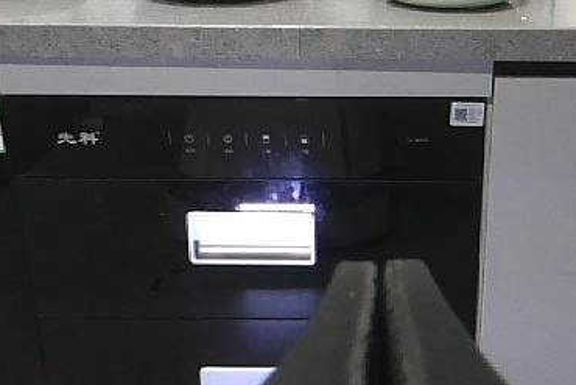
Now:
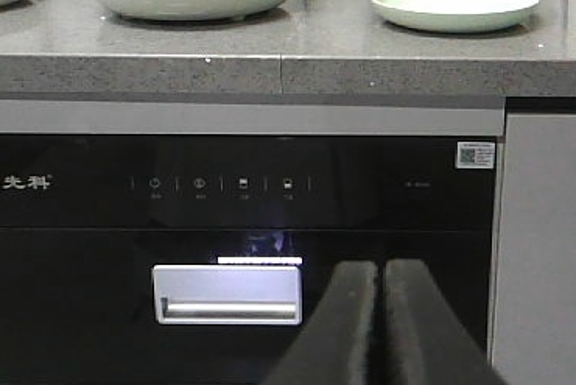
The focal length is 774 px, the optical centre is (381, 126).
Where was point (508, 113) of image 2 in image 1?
[495, 76]
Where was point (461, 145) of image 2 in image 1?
[455, 105]
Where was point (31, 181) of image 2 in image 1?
[82, 137]
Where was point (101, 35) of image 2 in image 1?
[141, 10]
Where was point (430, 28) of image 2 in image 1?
[428, 4]
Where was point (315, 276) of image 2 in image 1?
[327, 222]
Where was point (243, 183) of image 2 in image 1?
[266, 138]
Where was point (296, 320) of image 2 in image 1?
[311, 261]
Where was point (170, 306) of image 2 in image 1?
[201, 248]
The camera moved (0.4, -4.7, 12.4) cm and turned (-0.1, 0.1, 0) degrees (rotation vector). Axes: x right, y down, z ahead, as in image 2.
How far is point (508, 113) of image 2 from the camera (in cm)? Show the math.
In image 1: (495, 76)
Lens distortion: small
Without the rotation = (495, 76) rotated by (0.1, -0.1, 0) degrees = (494, 75)
Parallax in y = 75 - 113 = -38 px
Pixels from centre = 75 - 126 = -51 px
Depth = (focal length × move down - pixels from centre × move ahead) / parallax = (774 × (-4.7) - (-51) × 12.4) / (-38) = (-3637.8 - (-632.4)) / (-38) = -3005.4 / (-38) = 79.1 cm
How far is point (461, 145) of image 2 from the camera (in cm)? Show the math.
In image 1: (455, 105)
Lens distortion: small
Without the rotation = (455, 105) rotated by (0.1, -0.1, 0) degrees = (454, 104)
Parallax in y = 104 - 145 = -41 px
Pixels from centre = 104 - 126 = -22 px
Depth = (focal length × move down - pixels from centre × move ahead) / parallax = (774 × (-4.7) - (-22) × 12.4) / (-41) = (-3637.8 - (-272.8)) / (-41) = -3365 / (-41) = 82.1 cm
